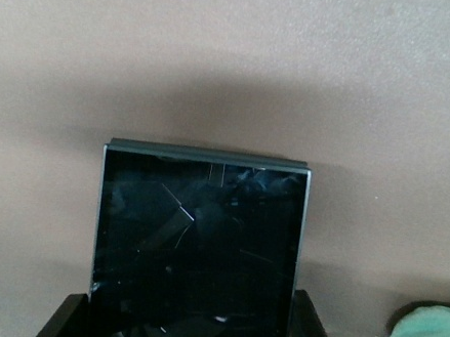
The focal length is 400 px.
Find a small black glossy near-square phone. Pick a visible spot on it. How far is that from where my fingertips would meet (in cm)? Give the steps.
Where the fingertips would meet: at (187, 304), depth ≈ 16.4 cm
Small black glossy near-square phone: at (201, 225), depth ≈ 13.5 cm
Ahead = object depth − fingertip depth = 13.5 − 16.4 = -2.9 cm
Right of the fingertips ≈ 0.7 cm
Down from the fingertips ≈ -3.7 cm
Straight-line distance = √(ahead² + right² + down²) = √((-2.9)² + 0.7² + (-3.7)²) = 4.8 cm
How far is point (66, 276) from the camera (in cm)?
18.0
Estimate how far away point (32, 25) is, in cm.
15.6
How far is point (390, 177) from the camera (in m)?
0.149
